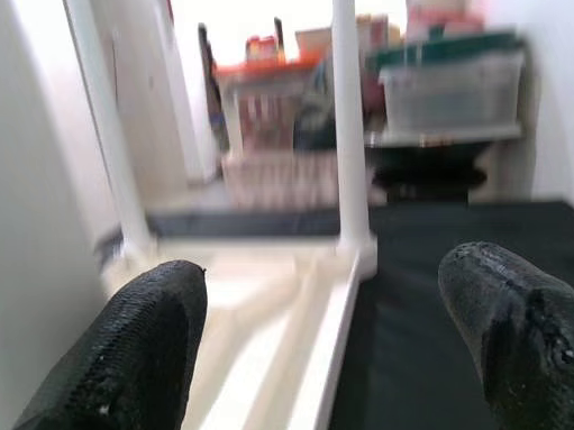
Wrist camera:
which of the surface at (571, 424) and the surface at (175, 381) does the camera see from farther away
The surface at (175, 381)
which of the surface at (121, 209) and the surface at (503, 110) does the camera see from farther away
The surface at (503, 110)
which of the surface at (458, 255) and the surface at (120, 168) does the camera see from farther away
The surface at (120, 168)
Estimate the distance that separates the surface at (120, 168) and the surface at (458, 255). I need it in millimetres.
634 mm
